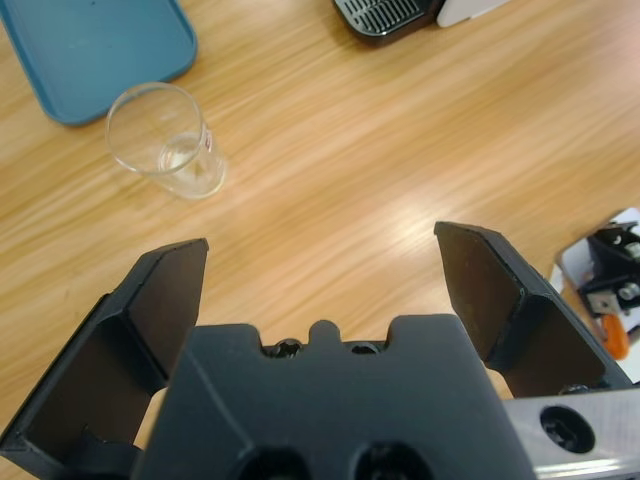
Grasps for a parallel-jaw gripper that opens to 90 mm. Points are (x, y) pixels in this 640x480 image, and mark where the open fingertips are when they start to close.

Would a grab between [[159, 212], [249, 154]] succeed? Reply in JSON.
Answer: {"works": false, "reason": "slips"}

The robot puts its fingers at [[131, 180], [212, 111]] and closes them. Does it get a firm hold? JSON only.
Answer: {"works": true}

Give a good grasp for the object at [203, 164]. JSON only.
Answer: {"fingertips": [[129, 178], [203, 102]]}

